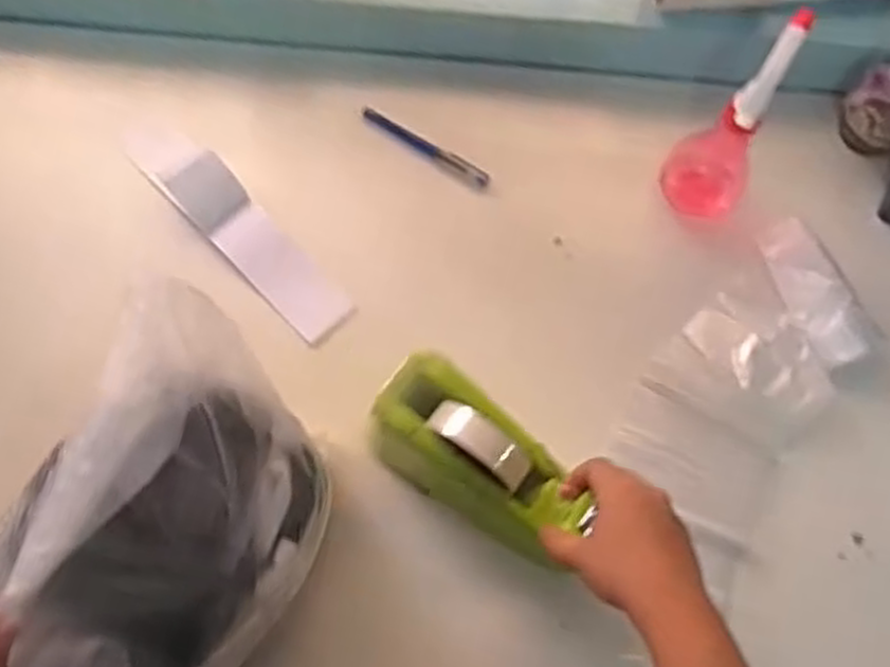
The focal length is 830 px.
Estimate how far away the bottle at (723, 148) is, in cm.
68.6
